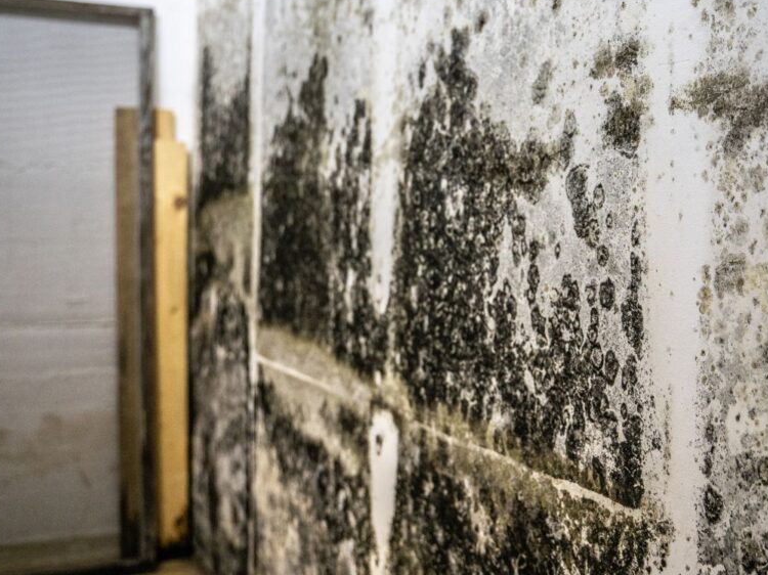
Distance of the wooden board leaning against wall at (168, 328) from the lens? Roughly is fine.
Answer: 2.9 m.
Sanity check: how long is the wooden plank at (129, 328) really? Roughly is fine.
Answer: 1.1 m.
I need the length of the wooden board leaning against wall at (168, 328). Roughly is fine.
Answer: 1.1 m.
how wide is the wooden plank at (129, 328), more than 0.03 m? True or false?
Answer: True.
